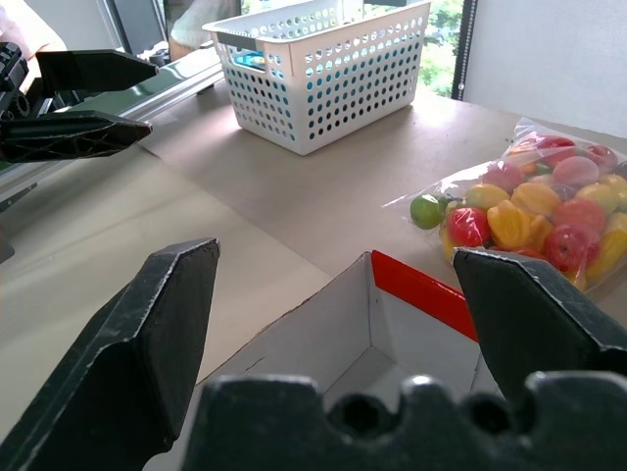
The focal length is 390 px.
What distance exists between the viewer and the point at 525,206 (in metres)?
0.282

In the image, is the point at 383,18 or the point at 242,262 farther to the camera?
the point at 383,18

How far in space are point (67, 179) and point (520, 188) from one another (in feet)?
1.701

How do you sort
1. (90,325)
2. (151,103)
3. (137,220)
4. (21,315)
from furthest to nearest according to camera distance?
(151,103)
(137,220)
(21,315)
(90,325)

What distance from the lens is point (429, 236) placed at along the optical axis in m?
0.340

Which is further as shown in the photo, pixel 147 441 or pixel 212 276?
pixel 212 276

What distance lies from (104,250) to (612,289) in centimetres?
42.5

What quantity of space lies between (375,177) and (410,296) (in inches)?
9.63

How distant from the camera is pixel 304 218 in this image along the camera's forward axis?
38.3cm

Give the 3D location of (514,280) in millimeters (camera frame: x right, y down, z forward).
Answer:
(40, 9, 76)

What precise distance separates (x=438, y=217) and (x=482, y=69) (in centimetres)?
61.6

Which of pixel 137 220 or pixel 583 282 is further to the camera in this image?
pixel 137 220

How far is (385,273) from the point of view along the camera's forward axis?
0.212 meters

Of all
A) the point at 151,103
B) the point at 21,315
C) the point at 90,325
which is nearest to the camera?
the point at 90,325

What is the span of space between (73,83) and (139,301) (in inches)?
12.17

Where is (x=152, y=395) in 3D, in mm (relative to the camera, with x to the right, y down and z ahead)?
(-25, 26, 62)

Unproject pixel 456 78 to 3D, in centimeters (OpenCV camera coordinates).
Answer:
(30.4, -32.7, 81.2)

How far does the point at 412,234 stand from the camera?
13.62 inches

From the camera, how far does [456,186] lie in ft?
1.103

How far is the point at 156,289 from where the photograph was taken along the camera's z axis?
0.218 feet

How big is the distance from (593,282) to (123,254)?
38.2 centimetres

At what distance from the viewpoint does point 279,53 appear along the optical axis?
15.76 inches

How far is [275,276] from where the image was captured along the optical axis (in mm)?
321
